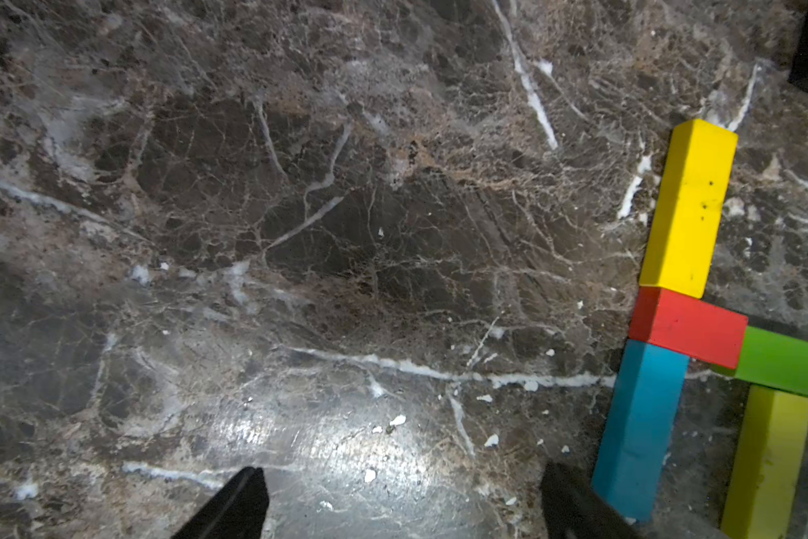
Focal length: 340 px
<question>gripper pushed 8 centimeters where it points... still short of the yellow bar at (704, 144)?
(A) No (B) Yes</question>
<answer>(B) Yes</answer>
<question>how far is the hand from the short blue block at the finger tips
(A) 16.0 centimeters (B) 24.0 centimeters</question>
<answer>(A) 16.0 centimeters</answer>
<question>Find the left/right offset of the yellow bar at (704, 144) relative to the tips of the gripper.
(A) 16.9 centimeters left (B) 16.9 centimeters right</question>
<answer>(B) 16.9 centimeters right</answer>
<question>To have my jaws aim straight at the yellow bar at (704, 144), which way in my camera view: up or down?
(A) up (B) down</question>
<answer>(A) up</answer>
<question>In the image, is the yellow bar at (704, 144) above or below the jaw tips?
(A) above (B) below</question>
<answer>(A) above</answer>
